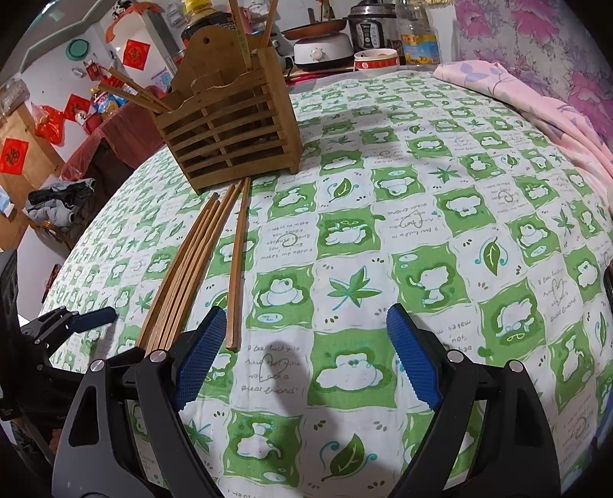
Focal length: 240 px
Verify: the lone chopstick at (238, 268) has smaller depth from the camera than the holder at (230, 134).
yes
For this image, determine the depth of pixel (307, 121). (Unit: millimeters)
332 mm, roughly.
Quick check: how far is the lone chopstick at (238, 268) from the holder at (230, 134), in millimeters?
Around 145 mm, point to point.
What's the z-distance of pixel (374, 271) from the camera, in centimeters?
Looks like 14.0 cm.
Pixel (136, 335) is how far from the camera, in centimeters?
Somewhere near 15.7 cm.
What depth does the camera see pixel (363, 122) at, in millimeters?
Depth: 281 mm.
